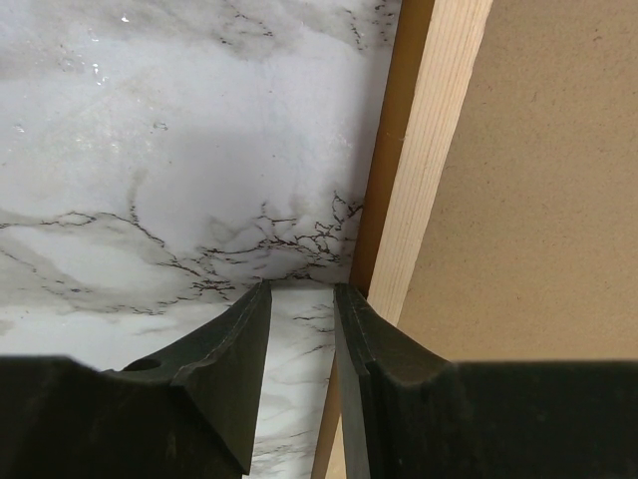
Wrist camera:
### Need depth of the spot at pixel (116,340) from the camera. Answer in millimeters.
151 mm.

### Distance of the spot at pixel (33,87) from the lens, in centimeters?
9.9 cm.

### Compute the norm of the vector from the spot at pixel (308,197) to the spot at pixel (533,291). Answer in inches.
4.2 in.

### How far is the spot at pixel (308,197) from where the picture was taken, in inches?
5.2 in.

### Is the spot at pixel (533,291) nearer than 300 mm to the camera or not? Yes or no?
Yes.

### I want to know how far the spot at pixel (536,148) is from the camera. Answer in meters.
0.129 m.

